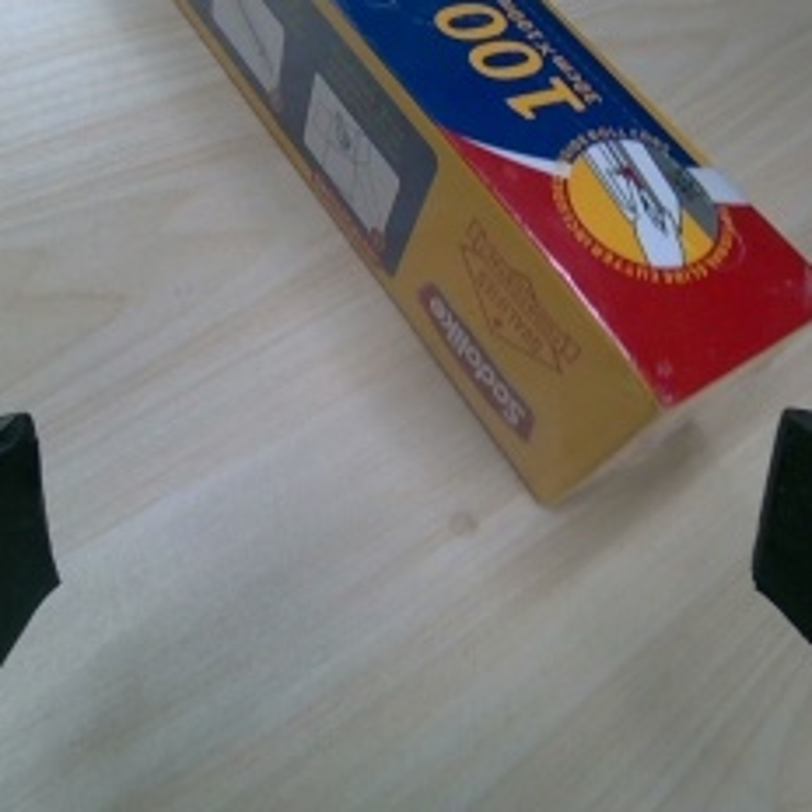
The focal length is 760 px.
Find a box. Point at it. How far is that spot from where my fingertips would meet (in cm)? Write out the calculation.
Where the fingertips would meet: at (390, 442), depth ≈ 11.4 cm
Box: at (586, 271), depth ≈ 13.7 cm
Forward = object depth - fingertip depth = 13.7 - 11.4 = 2.3 cm
Right of the fingertips ≈ 3.7 cm
Down from the fingertips ≈ -2.9 cm
Total distance = √(forward² + right² + down²) = √(2.3² + 3.7² + (-2.9)²) = 5.2 cm
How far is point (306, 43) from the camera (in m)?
0.175
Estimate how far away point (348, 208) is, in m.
0.188
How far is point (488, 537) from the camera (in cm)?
16.7
